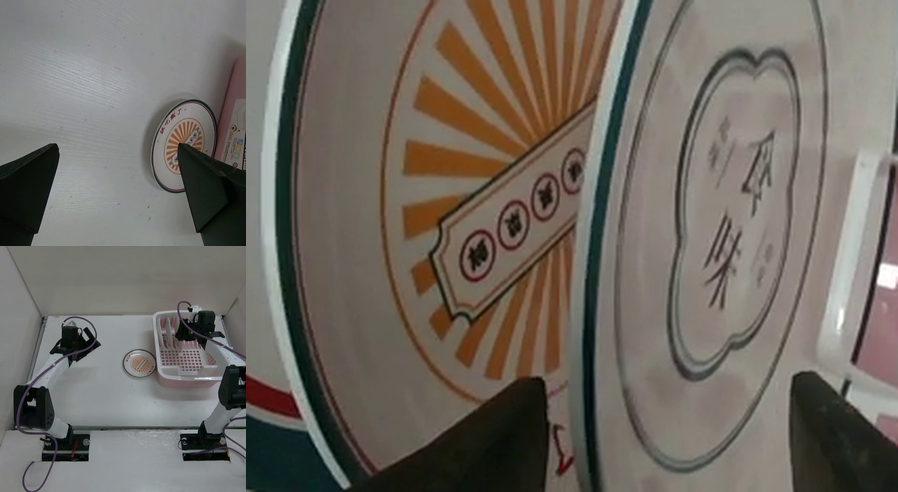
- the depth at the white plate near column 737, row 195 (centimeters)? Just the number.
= 18
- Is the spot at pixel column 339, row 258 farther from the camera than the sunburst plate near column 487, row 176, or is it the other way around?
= sunburst plate near column 487, row 176
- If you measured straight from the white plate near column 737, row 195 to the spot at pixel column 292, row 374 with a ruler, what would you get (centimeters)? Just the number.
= 10
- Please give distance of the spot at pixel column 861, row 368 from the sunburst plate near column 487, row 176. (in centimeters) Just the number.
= 14
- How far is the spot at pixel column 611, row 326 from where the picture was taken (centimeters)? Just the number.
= 13
